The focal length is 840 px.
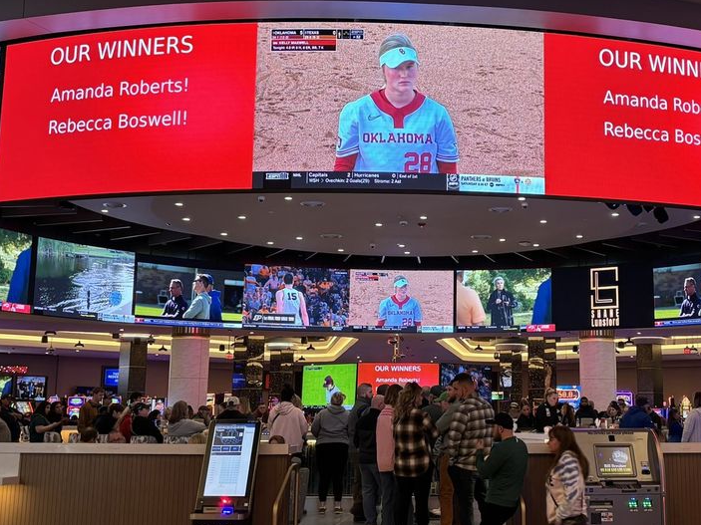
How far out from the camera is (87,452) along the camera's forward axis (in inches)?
304

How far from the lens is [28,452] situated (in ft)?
25.6

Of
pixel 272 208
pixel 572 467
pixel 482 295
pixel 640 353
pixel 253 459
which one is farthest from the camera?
pixel 640 353

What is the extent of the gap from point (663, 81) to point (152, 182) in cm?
421

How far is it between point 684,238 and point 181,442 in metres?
10.3

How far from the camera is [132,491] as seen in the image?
759 centimetres

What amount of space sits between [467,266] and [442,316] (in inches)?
60.9

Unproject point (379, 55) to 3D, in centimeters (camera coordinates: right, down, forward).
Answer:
(23, -162, 661)

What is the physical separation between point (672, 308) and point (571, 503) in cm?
1047

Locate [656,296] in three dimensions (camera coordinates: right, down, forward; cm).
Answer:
(581, 64, 1572)

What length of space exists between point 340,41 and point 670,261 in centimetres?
1095

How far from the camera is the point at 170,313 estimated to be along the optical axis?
1625 cm

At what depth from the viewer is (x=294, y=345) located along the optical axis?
81.4 feet

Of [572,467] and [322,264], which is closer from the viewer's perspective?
[572,467]

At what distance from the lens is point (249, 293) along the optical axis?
54.9ft

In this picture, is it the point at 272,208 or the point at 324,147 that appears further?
the point at 272,208

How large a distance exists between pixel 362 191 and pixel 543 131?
1.52 metres

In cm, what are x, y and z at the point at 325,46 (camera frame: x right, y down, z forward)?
(-19, -170, 665)

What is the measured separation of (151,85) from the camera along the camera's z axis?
677 cm

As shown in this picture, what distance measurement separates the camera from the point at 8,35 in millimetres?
7255

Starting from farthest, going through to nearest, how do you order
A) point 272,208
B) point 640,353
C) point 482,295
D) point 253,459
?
point 640,353, point 482,295, point 272,208, point 253,459

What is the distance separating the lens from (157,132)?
6634 mm

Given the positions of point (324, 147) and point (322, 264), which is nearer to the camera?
point (324, 147)
